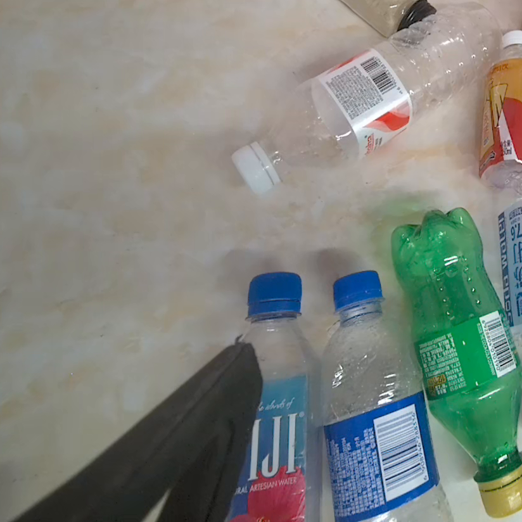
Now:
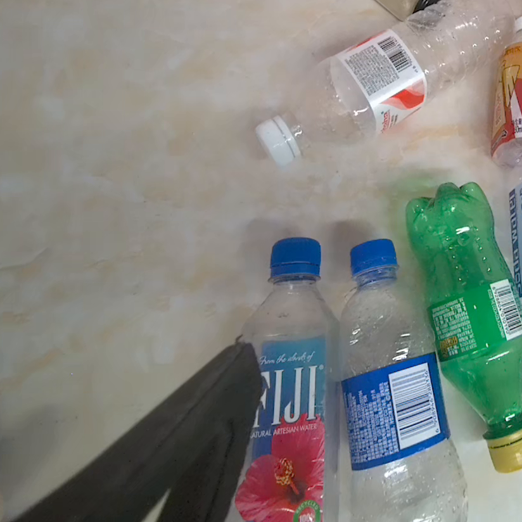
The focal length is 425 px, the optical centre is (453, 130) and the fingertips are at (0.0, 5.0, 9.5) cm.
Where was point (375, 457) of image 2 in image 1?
[359, 511]
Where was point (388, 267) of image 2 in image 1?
[373, 301]
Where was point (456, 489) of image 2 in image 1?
out of view
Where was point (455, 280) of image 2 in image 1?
[443, 314]
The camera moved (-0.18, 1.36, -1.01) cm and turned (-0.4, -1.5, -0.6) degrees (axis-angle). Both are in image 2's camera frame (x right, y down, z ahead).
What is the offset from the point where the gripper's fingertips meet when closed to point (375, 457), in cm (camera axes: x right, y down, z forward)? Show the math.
Same point in image 1: (359, 511)
Lens distortion: small
With the camera's turn undone = (359, 511) rotated by (0.4, 1.5, 0.6) degrees = (367, 503)
Disparity in y = 503 - 457 = 46 px
Pixels from centre = 503 - 130 = 373 px
Depth = (focal length · move down - pixels from centre · move ahead) / disparity = (425 · 1.36 - 373 · (-1.01)) / 46 = (578 - (-376.73)) / 46 = 954.73 / 46 = 20.8 cm
Right of the camera ≈ -3.8 cm
Down from the camera ≈ 15.0 cm
From the fingertips = (right, down, depth) - fingertips = (-3.8, 15.0, 20.8) - (0.0, 5.0, 9.5) = (-3.8, 10.0, 11.3) cm
Is that point where the fingertips would close? no
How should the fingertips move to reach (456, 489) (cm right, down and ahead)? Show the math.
Same point in image 1: out of view, so can't triangulate
Depth ≈ 22.2 cm
Right of the camera ≈ 0.2 cm
Down from the camera ≈ 17.6 cm
From the fingertips = (right, down, depth) - fingertips = (0.2, 17.6, 22.2) - (0.0, 5.0, 9.5) = (0.2, 12.6, 12.7) cm
Is that point where the fingertips would close? no
